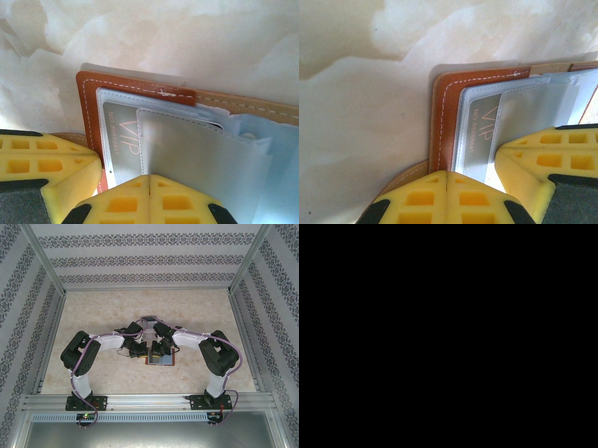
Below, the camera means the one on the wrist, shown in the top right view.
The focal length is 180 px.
From the wrist cam's point of view, where is the open wallet @ 441,116 relative to the gripper's aim, horizontally and vertically?
A. left: 0.3 centimetres; down: 3.7 centimetres
B. left: 0.3 centimetres; up: 3.7 centimetres
Answer:
B.
Checking: how far is the open wallet @ 441,116 from my camera right now?
A. 7.6 centimetres
B. 4.5 centimetres
Answer:
A.
